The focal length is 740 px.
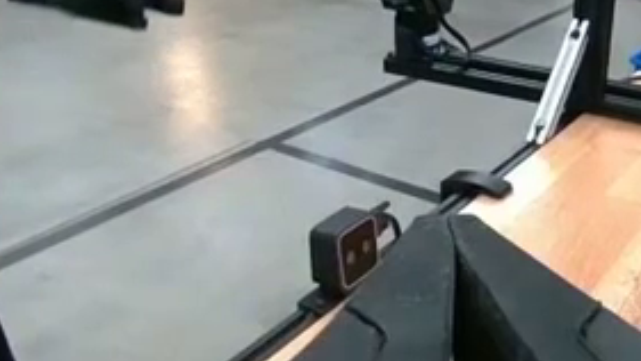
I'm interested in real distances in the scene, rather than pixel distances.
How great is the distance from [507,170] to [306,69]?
304.1 centimetres

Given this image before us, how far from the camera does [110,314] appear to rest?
1.962 metres

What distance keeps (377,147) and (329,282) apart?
7.535ft

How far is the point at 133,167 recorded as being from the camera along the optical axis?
275.7 cm

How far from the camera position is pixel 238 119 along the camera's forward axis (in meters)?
3.127

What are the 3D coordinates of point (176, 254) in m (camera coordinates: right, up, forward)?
(-0.411, -0.209, 2.190)

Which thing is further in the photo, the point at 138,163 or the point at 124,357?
the point at 138,163

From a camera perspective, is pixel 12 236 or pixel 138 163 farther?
pixel 138 163

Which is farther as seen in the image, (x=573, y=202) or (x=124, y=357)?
(x=124, y=357)

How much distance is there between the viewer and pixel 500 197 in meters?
0.652

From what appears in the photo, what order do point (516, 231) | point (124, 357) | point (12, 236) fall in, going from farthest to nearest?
point (12, 236) > point (124, 357) > point (516, 231)

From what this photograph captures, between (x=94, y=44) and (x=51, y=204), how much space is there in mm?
2017

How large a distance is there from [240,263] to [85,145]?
114.3cm

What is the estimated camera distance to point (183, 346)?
5.962 feet

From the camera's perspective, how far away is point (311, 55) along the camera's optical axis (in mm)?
3875

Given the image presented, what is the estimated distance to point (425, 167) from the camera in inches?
103.72

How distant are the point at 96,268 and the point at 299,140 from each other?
1019mm

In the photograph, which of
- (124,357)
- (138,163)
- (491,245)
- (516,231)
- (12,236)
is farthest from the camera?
(138,163)

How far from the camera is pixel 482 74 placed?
0.911 metres

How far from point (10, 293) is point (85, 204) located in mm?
505

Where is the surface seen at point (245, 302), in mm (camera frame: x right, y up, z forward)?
(-190, -312, 1960)

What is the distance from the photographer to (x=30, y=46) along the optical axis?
169.03 inches

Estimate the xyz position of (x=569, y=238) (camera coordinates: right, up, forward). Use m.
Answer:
(0.201, -0.046, 0.586)
